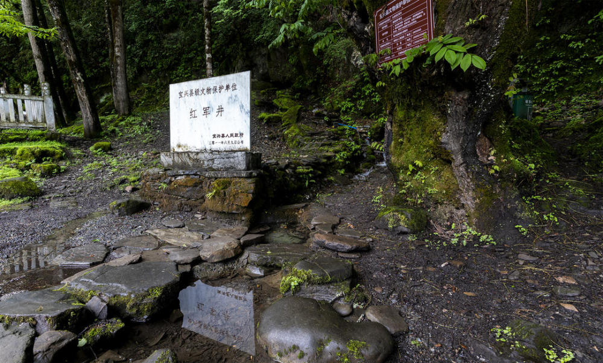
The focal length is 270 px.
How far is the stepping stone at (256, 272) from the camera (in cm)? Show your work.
Opposite edges: (244, 268), (268, 273)
True span ~ 29.5 cm
Span in the image = sqrt((268 - 244)**2 + (273 - 268)**2) = 25 px
Depth = focal length * true span / span in the image = 270 * 29.5 / 25 = 318.6 cm
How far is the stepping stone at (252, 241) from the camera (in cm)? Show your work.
Opposite edges: (240, 242), (265, 235)
True span ~ 36.5 cm
Span in the image = sqrt((265 - 240)**2 + (242 - 235)**2) = 26 px
Depth = focal length * true span / span in the image = 270 * 36.5 / 26 = 379.0 cm
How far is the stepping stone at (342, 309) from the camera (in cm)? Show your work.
Opposite edges: (332, 308), (353, 308)
True span ~ 17.8 cm
Span in the image = 353 - 332 = 21 px
Depth = focal length * true span / span in the image = 270 * 17.8 / 21 = 228.9 cm
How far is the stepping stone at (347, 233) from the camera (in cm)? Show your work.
Opposite edges: (335, 230), (363, 234)
True span ~ 41.6 cm
Span in the image = sqrt((363 - 335)**2 + (234 - 230)**2) = 28 px
Depth = focal length * true span / span in the image = 270 * 41.6 / 28 = 401.1 cm
